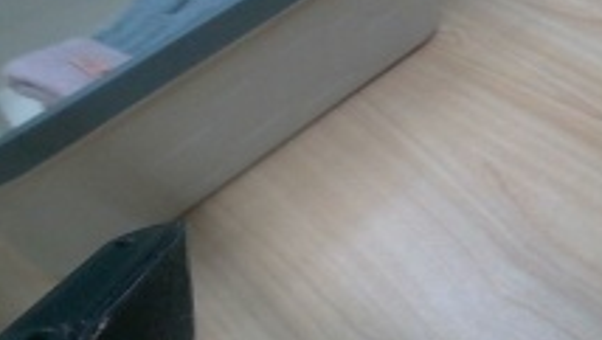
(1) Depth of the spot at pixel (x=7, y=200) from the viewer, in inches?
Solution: 9.4 in
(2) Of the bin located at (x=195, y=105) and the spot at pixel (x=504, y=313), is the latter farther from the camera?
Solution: Nope
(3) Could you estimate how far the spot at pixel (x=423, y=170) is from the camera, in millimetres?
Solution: 282 mm
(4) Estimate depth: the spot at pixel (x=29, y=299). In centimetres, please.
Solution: 28.7 cm
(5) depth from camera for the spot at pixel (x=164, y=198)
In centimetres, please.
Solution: 28.2 cm
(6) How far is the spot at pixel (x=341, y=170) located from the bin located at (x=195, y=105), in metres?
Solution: 0.075 m
